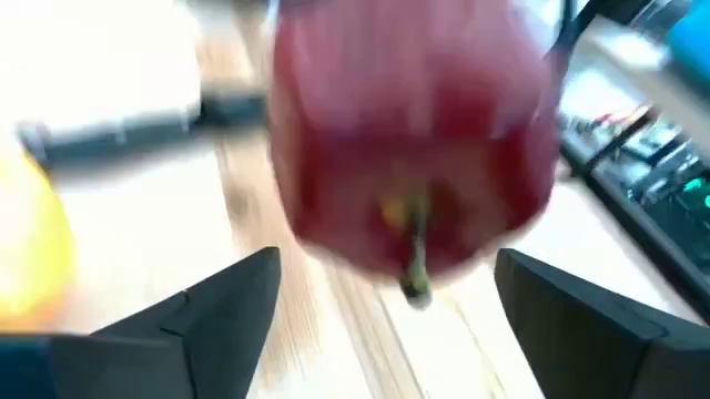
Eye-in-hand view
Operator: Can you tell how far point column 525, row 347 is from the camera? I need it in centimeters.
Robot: Roughly 9.2 cm
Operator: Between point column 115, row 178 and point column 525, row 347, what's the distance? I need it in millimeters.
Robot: Roughly 209 mm
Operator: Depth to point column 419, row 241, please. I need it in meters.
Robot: Roughly 0.085 m
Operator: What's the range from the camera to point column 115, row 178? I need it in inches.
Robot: Roughly 7.7 in
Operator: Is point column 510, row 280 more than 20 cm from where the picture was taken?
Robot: No
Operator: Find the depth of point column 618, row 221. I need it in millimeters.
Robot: Roughly 392 mm
